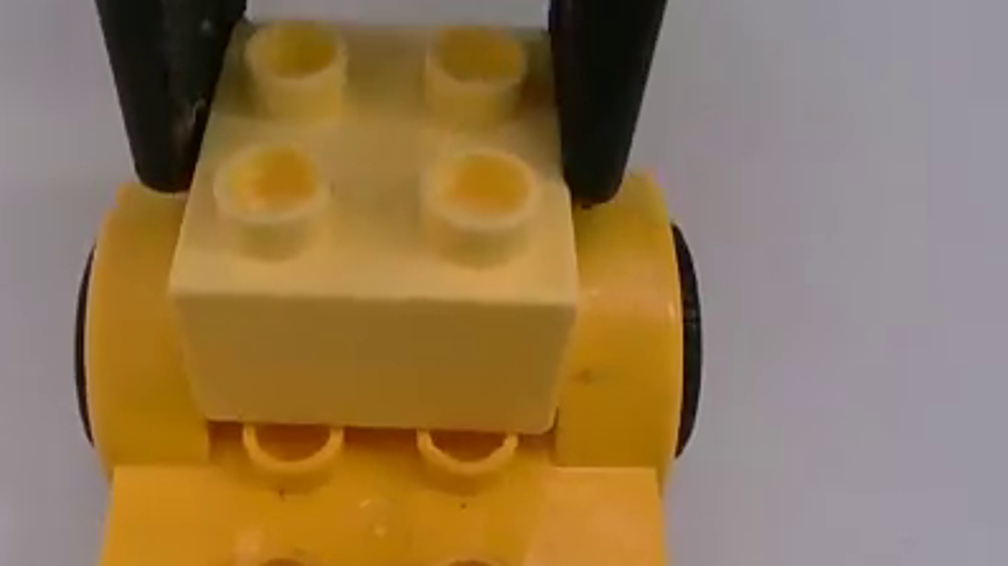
Edge to edge, the pale yellow brick spans 0.032 metres.
The pale yellow brick has a depth from the camera of 0.078 metres.
